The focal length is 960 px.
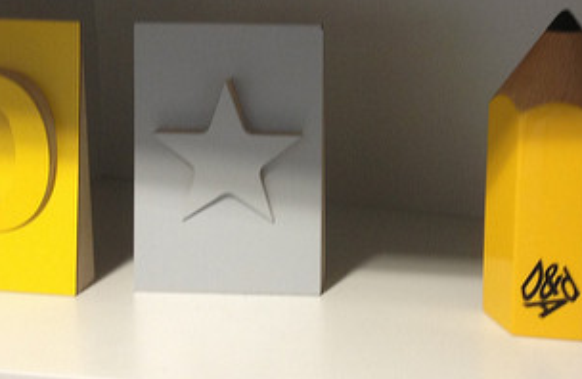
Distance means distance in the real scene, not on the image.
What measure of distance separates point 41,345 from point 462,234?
1.21ft

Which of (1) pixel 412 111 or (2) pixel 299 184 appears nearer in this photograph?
(2) pixel 299 184

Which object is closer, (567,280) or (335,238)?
(567,280)

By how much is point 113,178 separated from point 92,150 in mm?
35

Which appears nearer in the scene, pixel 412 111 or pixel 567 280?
pixel 567 280

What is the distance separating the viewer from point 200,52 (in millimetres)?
668

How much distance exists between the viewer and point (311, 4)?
864 mm

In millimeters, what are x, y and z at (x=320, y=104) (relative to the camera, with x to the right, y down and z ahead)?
(21, -58, 658)

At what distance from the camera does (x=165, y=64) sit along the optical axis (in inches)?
26.5

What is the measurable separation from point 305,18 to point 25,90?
0.96ft

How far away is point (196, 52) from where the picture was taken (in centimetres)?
67

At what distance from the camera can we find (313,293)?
0.67 m

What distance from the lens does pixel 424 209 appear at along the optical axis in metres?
0.87

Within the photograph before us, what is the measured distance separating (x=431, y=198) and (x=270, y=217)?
25 centimetres

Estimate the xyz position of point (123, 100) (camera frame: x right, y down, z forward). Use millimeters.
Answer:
(-161, -86, 950)

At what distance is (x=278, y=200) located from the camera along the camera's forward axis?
0.67 m

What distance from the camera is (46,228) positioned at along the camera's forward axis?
26.8 inches

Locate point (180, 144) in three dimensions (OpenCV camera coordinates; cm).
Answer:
(-7, -3, 67)

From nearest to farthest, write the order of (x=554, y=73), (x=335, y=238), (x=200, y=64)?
(x=554, y=73) < (x=200, y=64) < (x=335, y=238)

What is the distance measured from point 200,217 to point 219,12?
11.2 inches

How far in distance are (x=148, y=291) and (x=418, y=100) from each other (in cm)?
31

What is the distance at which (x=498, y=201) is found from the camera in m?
0.61

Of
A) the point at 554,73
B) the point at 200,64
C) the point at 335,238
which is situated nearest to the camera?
the point at 554,73
